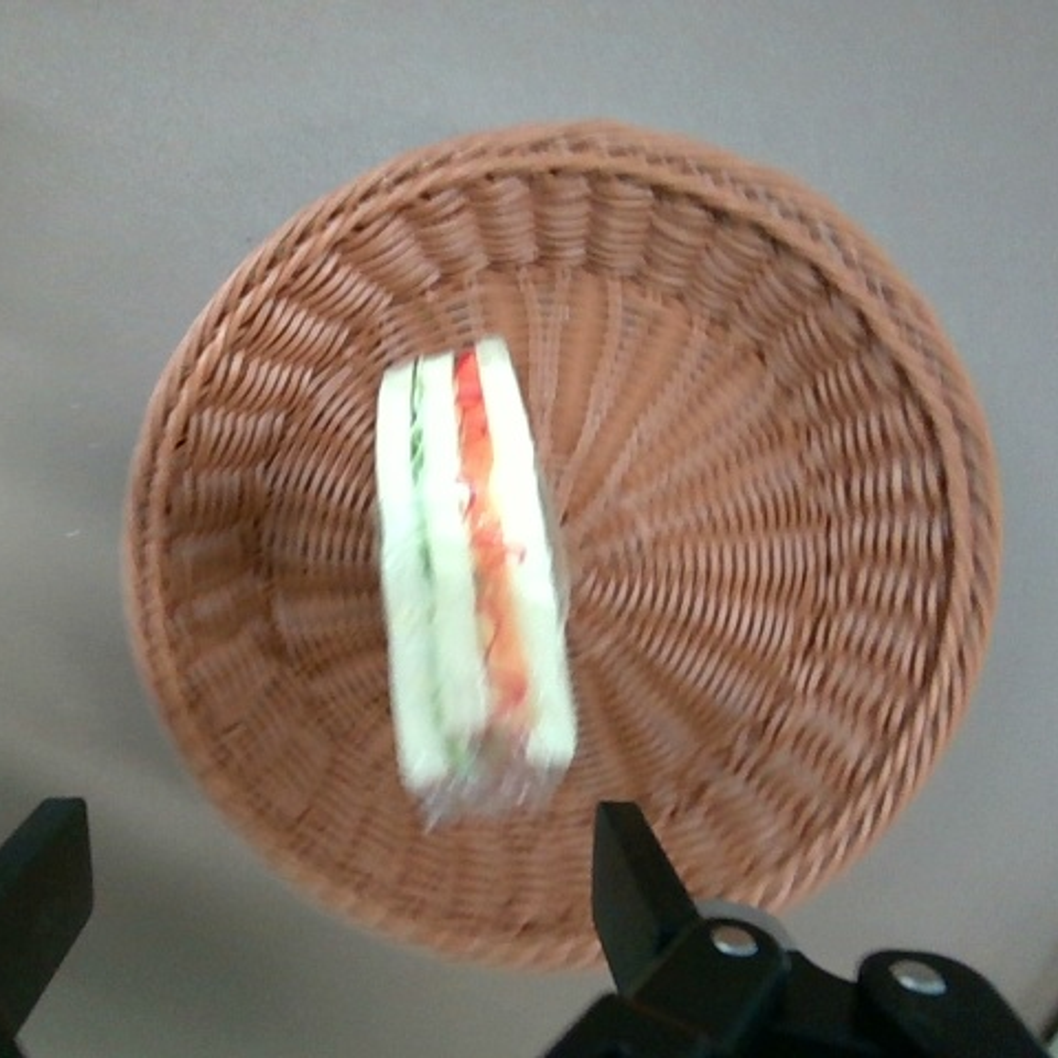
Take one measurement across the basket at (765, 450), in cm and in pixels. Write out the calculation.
Real size ≈ 28.9 cm
Edge pixels: (142, 665), (981, 415)
Size in the image = sqrt((981 - 142)^2 + (665 - 415)^2) = 875 px
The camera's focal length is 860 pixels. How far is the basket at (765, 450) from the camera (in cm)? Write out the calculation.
Depth = focal length * real size / size in the image = 860 * 28.9 / 875 = 28.4 cm
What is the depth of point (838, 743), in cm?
30.6
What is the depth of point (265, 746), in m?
0.328
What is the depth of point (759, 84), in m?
0.302
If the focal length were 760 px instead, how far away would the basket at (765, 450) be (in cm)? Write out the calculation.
Depth = focal length * real size / size in the image = 760 * 28.9 / 875 = 25.1 cm
